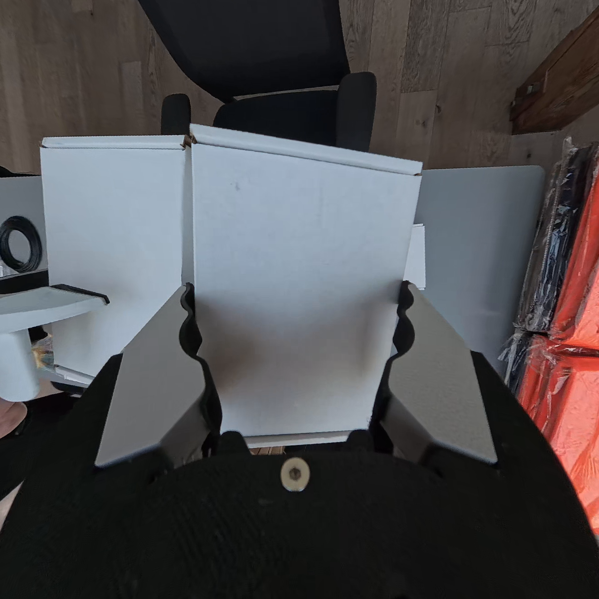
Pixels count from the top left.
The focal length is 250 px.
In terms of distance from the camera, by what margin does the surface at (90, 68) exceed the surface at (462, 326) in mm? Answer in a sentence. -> The extra depth of the surface at (90, 68) over the surface at (462, 326) is 934 millimetres.
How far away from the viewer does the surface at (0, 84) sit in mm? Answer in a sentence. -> The camera is separated from the surface at (0, 84) by 1761 millimetres.
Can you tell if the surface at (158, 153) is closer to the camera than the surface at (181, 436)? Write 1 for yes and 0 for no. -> 0
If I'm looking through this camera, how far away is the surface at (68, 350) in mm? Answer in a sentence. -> The range from the camera to the surface at (68, 350) is 166 millimetres.
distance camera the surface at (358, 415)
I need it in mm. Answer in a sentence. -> As far as I can tell, the surface at (358, 415) is 151 millimetres from the camera.
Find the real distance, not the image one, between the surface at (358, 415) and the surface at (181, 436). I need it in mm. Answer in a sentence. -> From the surface at (358, 415) to the surface at (181, 436) it is 115 millimetres.
